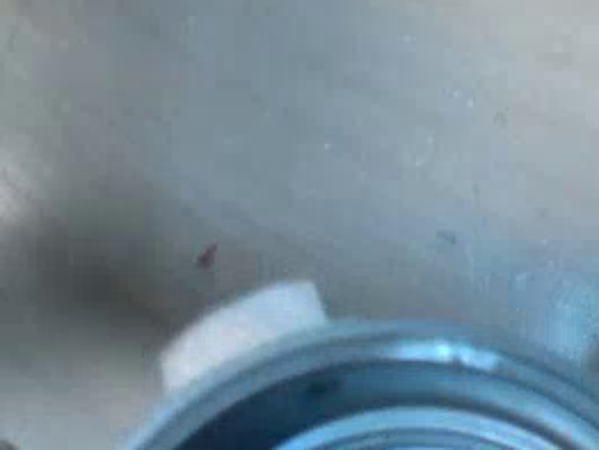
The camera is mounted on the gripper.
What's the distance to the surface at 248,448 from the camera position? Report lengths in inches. 4.5 in.
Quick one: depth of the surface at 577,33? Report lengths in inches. 10.4 in.
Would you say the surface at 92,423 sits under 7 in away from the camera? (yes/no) No.
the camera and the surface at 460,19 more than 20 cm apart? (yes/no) Yes.
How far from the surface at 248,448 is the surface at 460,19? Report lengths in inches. 6.8 in.
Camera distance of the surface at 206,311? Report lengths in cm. 28.6 cm.
